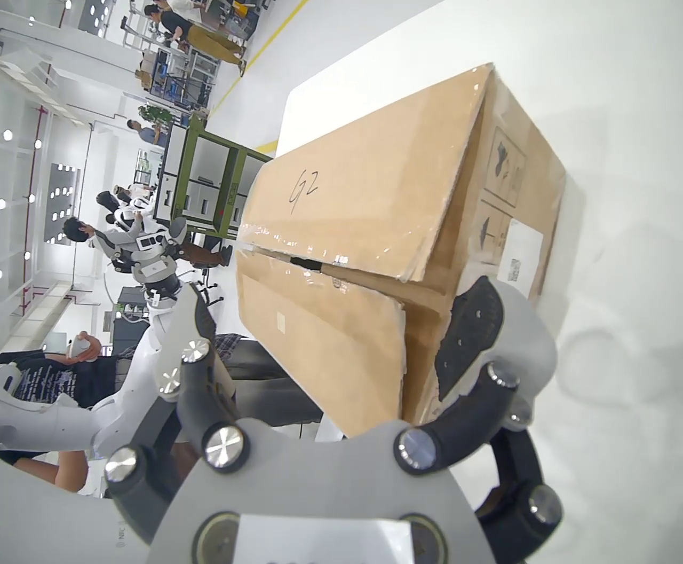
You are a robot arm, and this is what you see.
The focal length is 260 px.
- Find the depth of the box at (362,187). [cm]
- About 17.1 cm from the camera.
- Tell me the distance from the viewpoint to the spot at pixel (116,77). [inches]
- The camera is 177.0 in from the spot at pixel (116,77).
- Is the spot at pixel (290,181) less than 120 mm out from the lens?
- no
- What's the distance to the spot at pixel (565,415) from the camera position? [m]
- Maybe 0.201 m.
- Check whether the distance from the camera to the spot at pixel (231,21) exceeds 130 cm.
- yes
